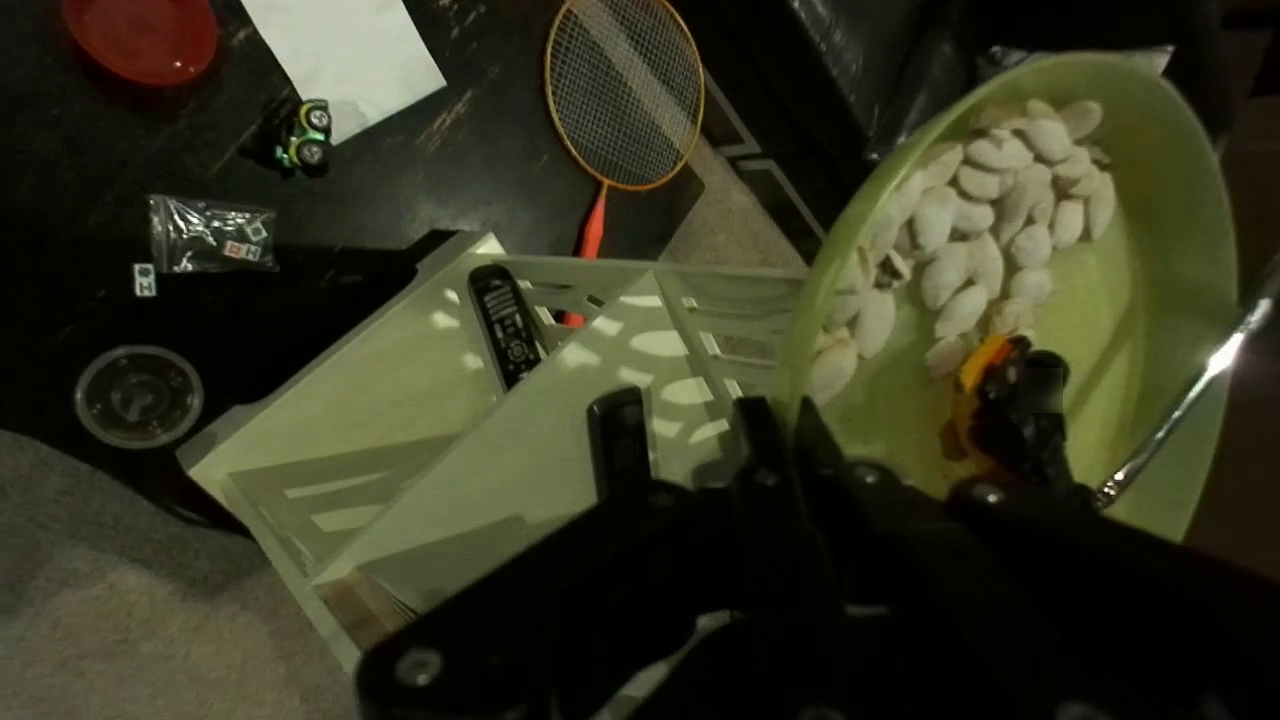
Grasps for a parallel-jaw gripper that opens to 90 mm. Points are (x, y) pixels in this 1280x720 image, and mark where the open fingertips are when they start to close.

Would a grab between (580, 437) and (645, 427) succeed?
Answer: Yes

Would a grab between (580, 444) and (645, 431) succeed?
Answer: Yes

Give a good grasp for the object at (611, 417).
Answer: [[573, 445], [651, 433]]

